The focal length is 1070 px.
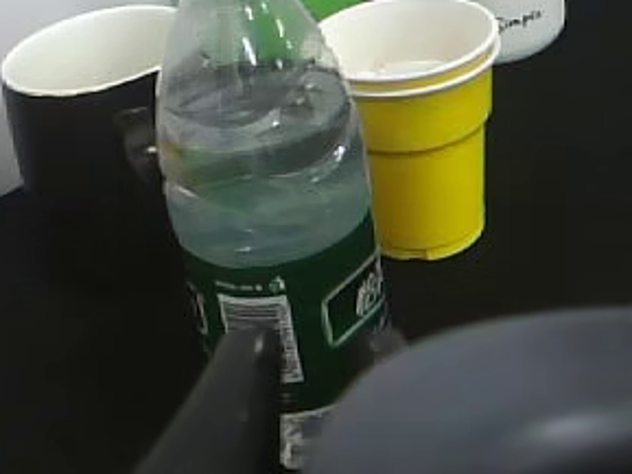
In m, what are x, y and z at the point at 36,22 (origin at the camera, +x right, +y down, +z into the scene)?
(-0.131, -0.100, 0.495)

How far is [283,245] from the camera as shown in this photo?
29.1 cm

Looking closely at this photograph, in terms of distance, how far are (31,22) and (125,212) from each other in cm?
14.3

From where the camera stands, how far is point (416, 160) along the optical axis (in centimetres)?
39.0

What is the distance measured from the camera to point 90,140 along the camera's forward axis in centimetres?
39.3

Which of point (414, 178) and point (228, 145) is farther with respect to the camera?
point (414, 178)

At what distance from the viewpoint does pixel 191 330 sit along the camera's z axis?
0.39 meters

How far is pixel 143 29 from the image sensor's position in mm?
449

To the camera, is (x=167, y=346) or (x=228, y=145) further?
(x=167, y=346)

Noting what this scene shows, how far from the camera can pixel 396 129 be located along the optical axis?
381 millimetres

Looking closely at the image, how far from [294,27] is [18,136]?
171 millimetres

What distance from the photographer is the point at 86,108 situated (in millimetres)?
389

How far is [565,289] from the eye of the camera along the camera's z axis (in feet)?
1.27

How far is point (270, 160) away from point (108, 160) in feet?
0.42

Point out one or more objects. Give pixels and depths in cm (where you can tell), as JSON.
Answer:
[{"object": "clear water bottle", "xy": [265, 182]}, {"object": "black cup", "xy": [84, 92], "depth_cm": 38.8}, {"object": "yellow paper cup", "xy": [420, 119], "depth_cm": 37.8}]

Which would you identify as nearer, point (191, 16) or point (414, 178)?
point (191, 16)

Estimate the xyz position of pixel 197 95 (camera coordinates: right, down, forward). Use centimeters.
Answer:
(-3.1, -3.7, 28.0)

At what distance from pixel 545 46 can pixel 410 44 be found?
0.15 m
